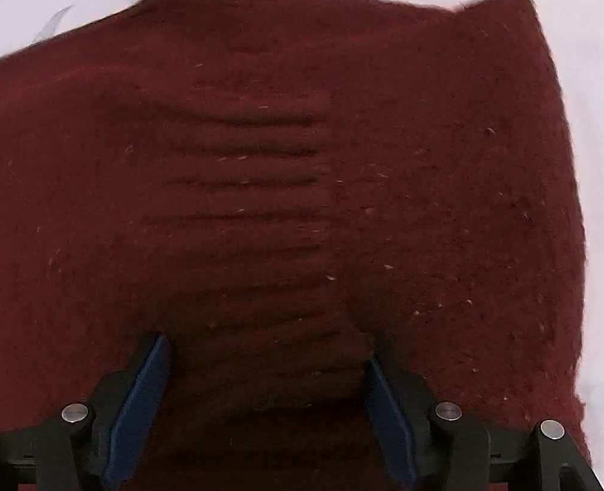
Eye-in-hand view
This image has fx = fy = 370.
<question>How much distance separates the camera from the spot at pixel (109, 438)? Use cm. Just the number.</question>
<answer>6.4</answer>
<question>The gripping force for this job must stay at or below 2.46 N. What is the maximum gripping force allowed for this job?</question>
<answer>The maximum gripping force allowed is 2.46 N.</answer>
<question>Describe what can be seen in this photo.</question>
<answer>A dark red, fuzzy piece of fabric fills most of the view, with a row of ridges or folds running across it. It lies on a pale surface, and two gripper fingers with blue inner pads reach in from the bottom.</answer>
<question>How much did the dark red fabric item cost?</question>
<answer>The photo doesn't show a price, so I can't tell how much it cost.</answer>
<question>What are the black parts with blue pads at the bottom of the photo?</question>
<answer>They are the fingers of the gripper.</answer>
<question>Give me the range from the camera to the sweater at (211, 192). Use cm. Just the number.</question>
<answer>12.3</answer>
